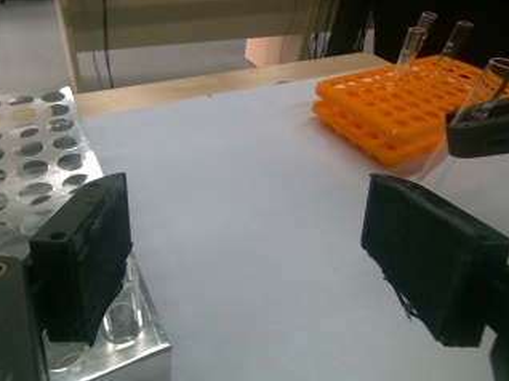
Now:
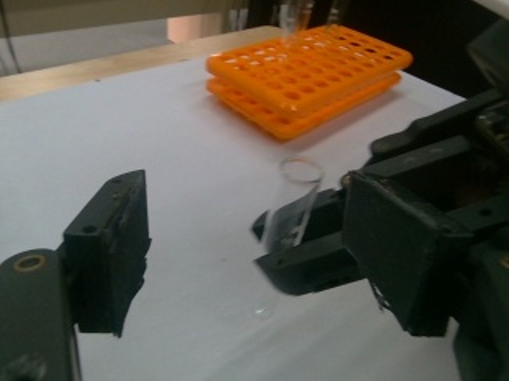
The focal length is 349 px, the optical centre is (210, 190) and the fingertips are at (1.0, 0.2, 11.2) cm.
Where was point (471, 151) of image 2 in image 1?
out of view
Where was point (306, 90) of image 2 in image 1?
[416, 119]
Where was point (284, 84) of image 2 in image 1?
[394, 111]
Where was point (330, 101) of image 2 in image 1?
[440, 131]
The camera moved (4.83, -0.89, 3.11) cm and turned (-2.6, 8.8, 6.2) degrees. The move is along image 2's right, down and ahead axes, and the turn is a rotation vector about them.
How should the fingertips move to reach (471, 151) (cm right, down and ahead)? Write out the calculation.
Same point in image 1: out of view, so can't triangulate
Estimated depth ≈ 13.4 cm
Right of the camera = (x - centre x) * depth / focal length = (471 - 210) * 13.4 / 349 = 10.0 cm
Down from the camera = (y - centre y) * depth / focal length = (151 - 190) * 13.4 / 349 = -1.5 cm
From the fingertips = (right, down, depth) - fingertips = (10.0, -1.5, 13.4) - (1.0, 0.2, 11.2) = (9.0, -1.7, 2.2) cm
Between the fingers? no
